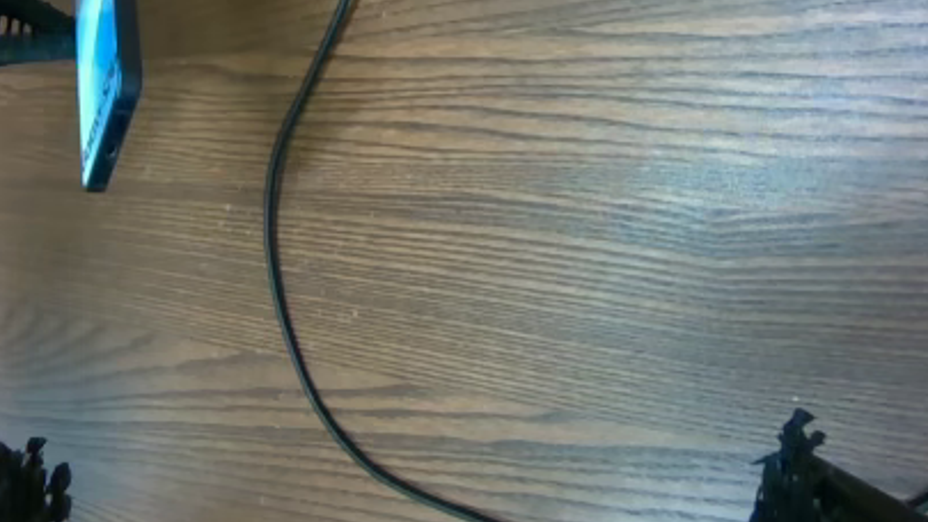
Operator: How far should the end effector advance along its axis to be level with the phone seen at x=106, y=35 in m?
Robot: 0.194 m
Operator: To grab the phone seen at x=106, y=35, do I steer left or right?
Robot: Left
